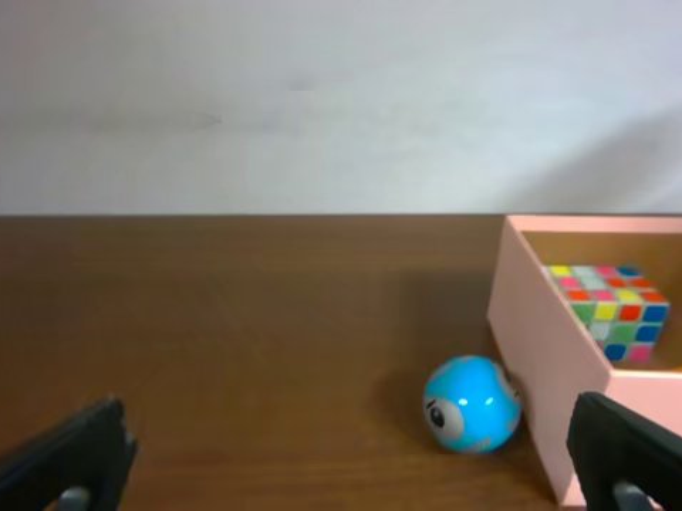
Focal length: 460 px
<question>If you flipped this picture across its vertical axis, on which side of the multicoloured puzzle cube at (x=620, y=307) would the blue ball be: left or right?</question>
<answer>right</answer>
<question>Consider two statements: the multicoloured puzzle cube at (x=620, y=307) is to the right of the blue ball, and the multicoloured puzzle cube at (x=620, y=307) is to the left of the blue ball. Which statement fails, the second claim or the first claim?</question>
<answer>the second claim</answer>
